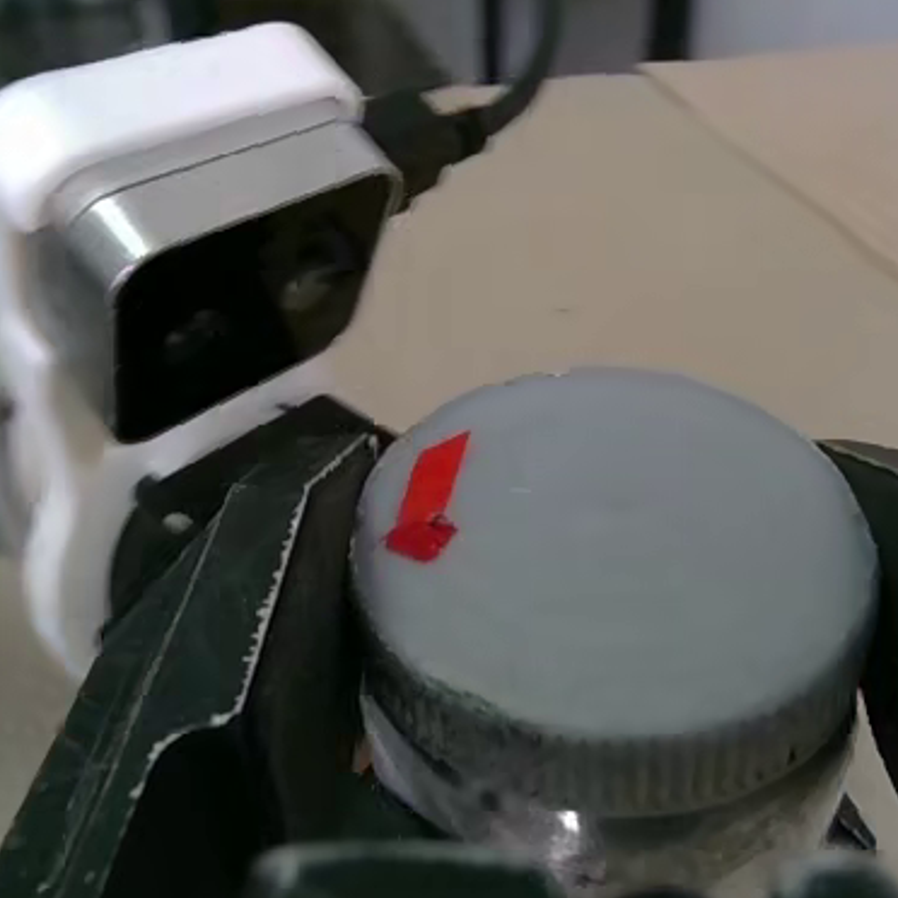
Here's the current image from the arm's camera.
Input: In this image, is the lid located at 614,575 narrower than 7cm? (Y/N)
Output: Y
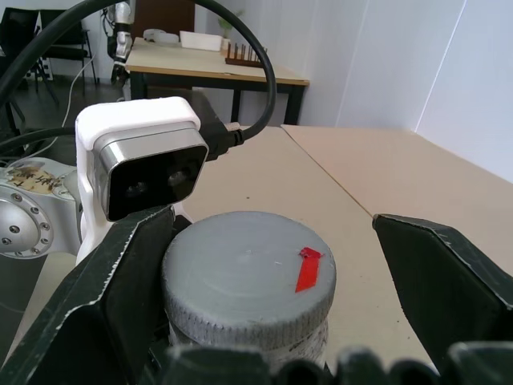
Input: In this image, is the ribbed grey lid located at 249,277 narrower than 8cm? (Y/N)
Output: Y
